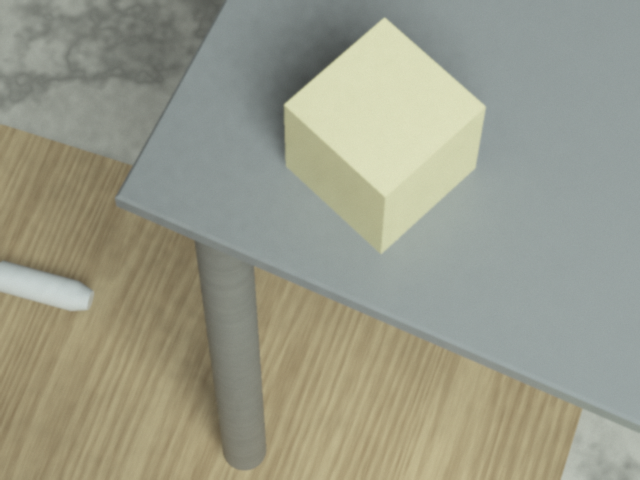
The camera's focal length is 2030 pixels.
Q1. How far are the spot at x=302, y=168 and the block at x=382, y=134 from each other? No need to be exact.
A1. 4 centimeters

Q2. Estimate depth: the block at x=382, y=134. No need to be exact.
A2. 56 centimeters

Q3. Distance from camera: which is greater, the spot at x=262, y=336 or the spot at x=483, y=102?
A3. the spot at x=262, y=336

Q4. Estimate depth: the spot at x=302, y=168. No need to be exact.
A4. 59 centimeters

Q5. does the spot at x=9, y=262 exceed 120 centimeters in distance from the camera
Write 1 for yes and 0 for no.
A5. 0

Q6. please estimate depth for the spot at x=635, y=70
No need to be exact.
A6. 61 centimeters

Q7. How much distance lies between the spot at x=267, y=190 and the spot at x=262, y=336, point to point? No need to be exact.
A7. 28 centimeters

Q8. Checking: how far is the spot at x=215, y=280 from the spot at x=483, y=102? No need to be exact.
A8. 11 centimeters

